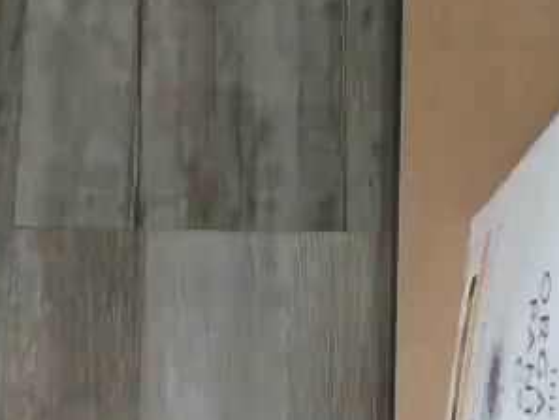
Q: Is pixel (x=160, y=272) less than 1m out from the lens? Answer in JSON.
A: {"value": true}
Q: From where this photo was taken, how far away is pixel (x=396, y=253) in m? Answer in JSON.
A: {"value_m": 0.464}
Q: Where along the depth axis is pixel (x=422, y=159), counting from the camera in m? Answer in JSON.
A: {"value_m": 0.396}
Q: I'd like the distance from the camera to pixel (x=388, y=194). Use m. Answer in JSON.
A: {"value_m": 0.469}
